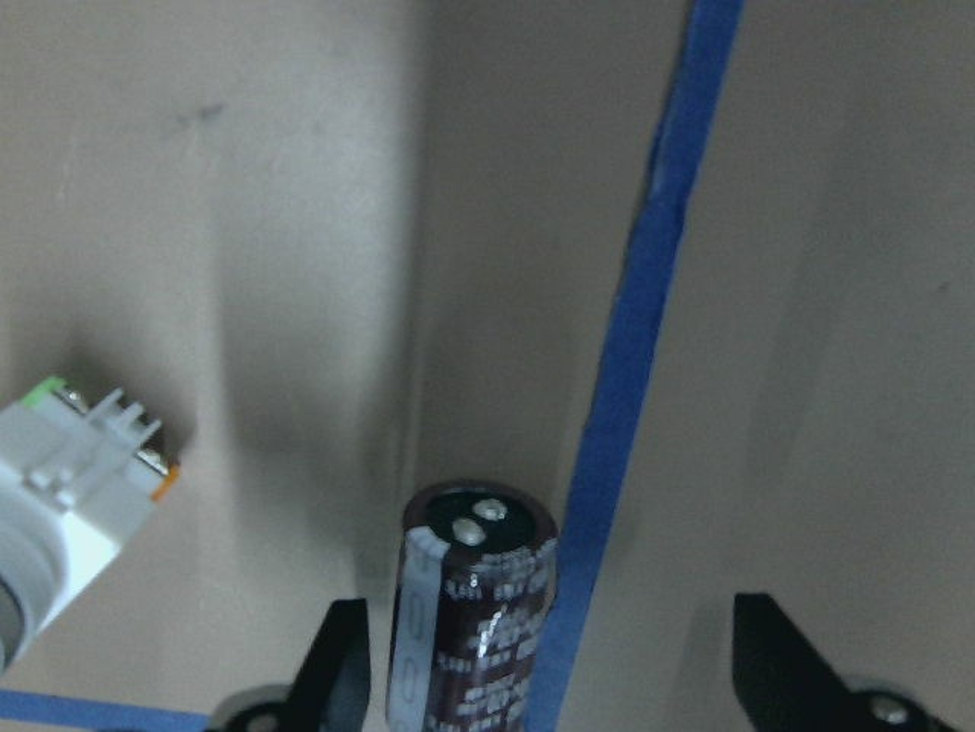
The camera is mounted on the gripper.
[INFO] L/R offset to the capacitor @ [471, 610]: left by 0.6 inches
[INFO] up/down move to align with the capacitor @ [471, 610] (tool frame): up by 0.6 inches
